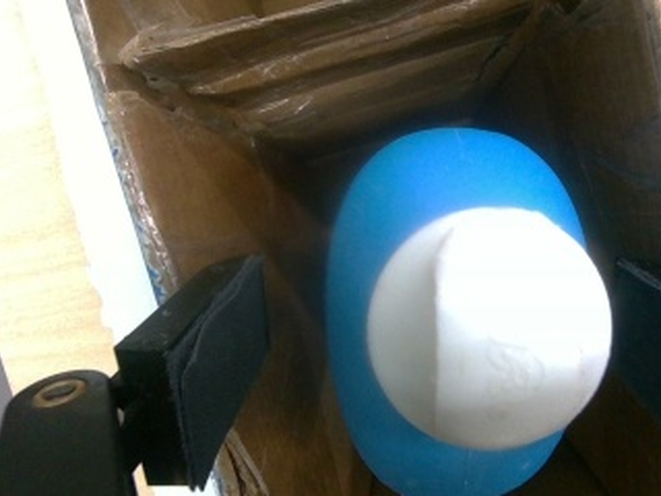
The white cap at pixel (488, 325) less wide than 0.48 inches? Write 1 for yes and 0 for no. 0
